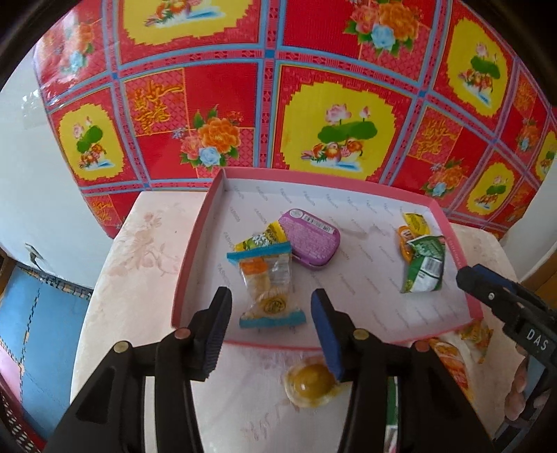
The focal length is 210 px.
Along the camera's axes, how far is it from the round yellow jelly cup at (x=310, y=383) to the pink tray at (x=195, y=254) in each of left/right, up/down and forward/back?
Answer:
left 3.3 inches / up 3.2 inches / forward 1.9 inches
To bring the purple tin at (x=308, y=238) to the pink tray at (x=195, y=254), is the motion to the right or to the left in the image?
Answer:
left
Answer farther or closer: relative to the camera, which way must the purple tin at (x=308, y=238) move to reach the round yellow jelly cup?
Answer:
closer
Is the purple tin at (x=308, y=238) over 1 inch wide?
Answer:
yes
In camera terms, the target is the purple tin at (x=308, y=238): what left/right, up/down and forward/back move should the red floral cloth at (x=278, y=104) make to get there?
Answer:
right 1.0 inches / down 4.6 inches / forward 0.7 inches
